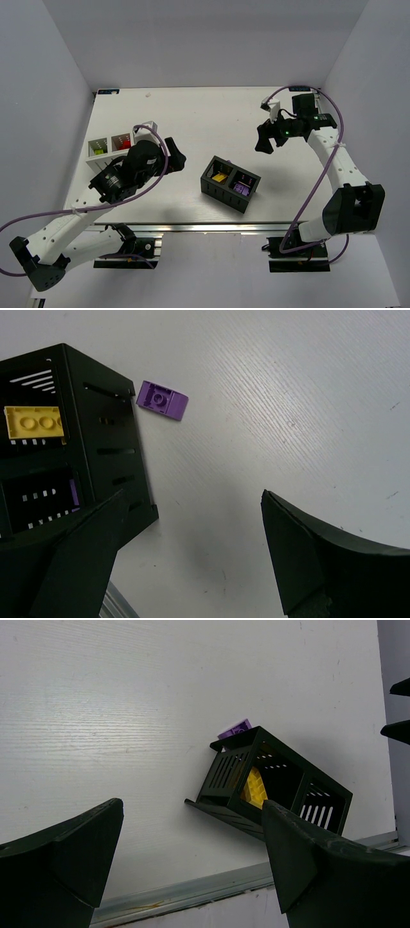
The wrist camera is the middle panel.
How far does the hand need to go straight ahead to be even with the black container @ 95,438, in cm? Close to 8.3 centimeters.
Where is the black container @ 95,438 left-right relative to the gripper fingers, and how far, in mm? 95 millimeters to the left to line up with the black container @ 95,438.
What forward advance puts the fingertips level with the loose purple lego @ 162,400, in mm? 178 millimeters or so.
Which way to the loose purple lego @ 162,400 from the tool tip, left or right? Left, judging by the image.
